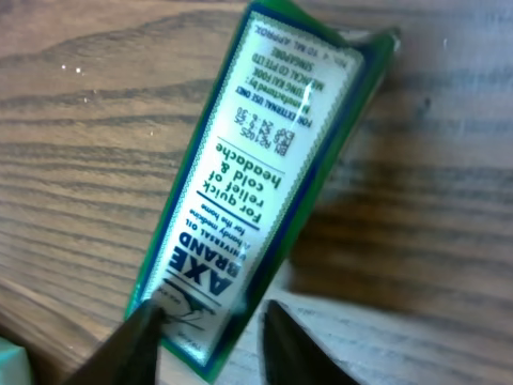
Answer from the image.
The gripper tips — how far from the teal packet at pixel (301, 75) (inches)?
2.6
